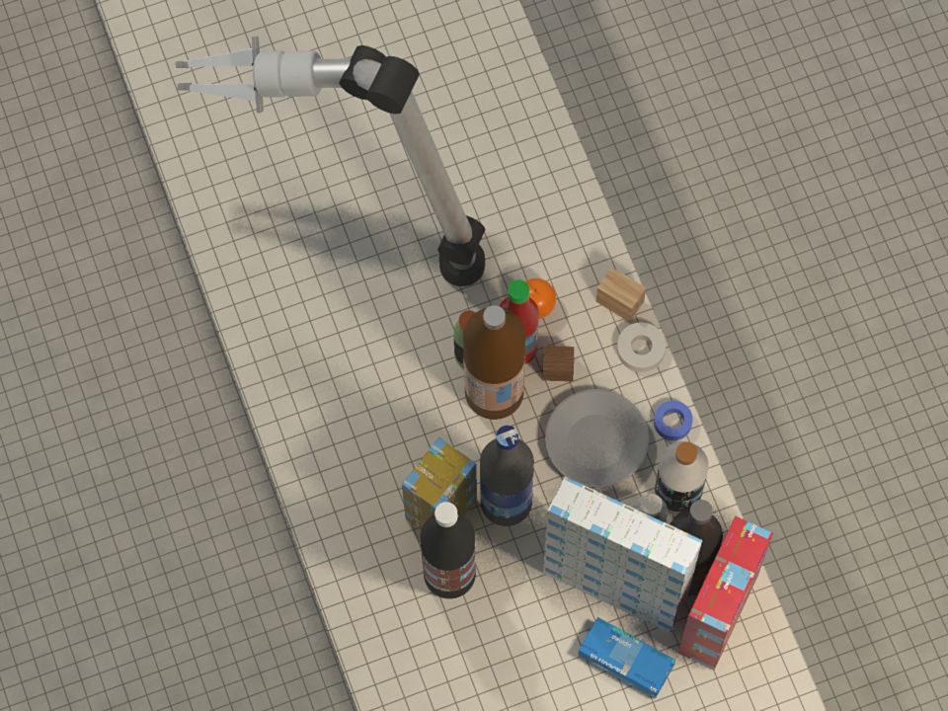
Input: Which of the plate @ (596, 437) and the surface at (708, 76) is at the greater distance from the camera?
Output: Farther: the surface at (708, 76)
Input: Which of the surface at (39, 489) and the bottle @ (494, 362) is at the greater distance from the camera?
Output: Farther: the surface at (39, 489)
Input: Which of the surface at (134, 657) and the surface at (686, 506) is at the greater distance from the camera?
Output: Farther: the surface at (134, 657)
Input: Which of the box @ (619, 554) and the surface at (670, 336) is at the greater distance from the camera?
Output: Farther: the surface at (670, 336)
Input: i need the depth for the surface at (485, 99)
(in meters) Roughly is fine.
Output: Around 4.1 m.
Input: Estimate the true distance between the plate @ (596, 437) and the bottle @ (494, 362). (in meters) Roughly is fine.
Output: I get 0.3 m.
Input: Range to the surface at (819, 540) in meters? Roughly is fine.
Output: It's roughly 4.5 m from the lens.
